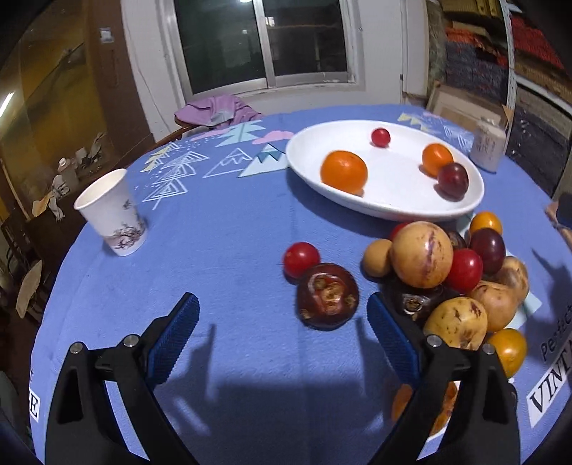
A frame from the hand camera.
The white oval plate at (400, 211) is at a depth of 15.2 cm.
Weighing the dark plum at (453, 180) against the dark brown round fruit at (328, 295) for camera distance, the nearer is the dark brown round fruit.
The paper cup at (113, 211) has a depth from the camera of 17.4 cm.
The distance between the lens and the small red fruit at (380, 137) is 29.0 cm.
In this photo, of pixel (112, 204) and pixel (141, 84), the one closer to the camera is pixel (112, 204).
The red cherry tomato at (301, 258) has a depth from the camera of 15.2 cm.
